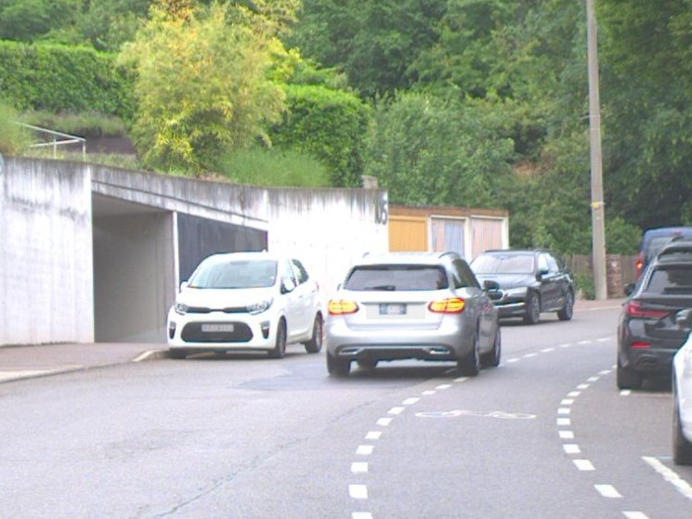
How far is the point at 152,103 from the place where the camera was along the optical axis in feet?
227

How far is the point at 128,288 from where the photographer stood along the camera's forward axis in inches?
2212

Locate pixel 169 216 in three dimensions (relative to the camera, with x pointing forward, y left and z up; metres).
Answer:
(55.55, 3.08, 0.75)

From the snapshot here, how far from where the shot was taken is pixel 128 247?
184ft

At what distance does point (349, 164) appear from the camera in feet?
221

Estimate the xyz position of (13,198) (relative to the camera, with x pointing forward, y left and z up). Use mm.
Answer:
(44149, 4624, 850)

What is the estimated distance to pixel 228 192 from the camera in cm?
5662

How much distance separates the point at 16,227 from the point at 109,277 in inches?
228

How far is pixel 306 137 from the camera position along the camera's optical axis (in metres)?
68.0

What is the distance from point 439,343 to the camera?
119ft

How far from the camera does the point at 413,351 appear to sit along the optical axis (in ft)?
119

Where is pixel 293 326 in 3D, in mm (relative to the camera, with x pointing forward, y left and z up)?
(43983, 721, -912)

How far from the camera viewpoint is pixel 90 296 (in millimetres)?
48823
